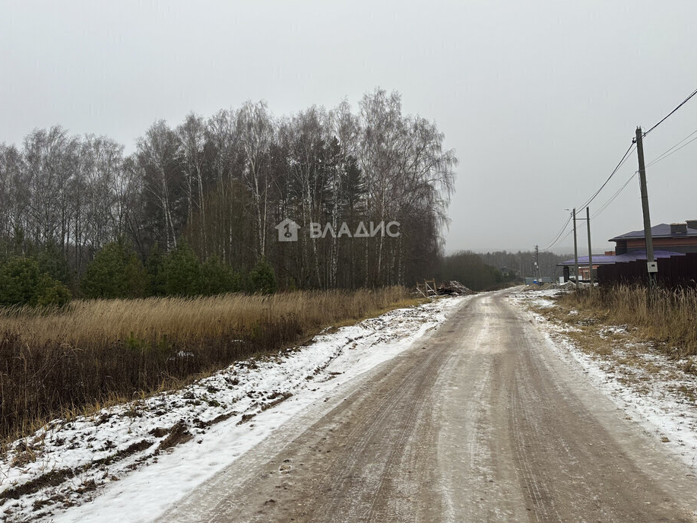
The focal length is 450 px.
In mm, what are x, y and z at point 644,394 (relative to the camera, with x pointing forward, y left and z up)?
(5879, -3809, -1709)

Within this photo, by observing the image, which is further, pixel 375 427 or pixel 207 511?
pixel 375 427

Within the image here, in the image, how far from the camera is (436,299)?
98.2 feet

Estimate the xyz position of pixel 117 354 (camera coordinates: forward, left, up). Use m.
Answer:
(6.93, 3.62, -1.46)

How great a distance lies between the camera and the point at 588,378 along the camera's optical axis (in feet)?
22.8

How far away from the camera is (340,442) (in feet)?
14.0

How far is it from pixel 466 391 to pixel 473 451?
2324mm

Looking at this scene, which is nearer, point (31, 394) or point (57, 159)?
point (31, 394)

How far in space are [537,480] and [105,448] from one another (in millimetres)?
3684

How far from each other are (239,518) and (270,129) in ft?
86.1

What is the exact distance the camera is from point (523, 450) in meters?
4.03

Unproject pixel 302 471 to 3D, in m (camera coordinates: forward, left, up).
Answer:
(3.60, 0.37, -1.69)

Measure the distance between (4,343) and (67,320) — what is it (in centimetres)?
293

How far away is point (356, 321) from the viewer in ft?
48.9

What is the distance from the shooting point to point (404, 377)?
7189 mm

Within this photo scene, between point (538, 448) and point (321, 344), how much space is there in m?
6.59

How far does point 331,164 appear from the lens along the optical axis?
27747 millimetres

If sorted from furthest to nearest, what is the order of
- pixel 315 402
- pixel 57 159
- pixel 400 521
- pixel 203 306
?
pixel 57 159
pixel 203 306
pixel 315 402
pixel 400 521

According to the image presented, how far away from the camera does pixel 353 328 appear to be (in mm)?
13266

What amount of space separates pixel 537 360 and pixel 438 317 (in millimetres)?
8866

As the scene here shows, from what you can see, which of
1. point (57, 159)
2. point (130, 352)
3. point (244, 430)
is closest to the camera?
point (244, 430)

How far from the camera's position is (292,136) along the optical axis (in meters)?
27.1

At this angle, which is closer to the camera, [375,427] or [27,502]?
[27,502]
